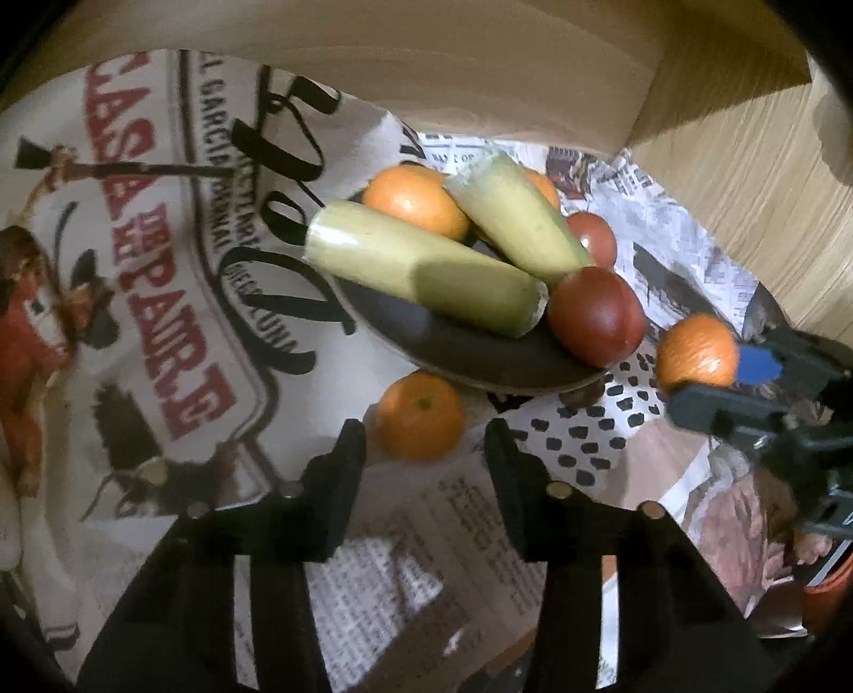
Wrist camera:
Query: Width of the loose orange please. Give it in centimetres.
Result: 3.3 centimeters
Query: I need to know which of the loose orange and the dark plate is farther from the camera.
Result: the dark plate
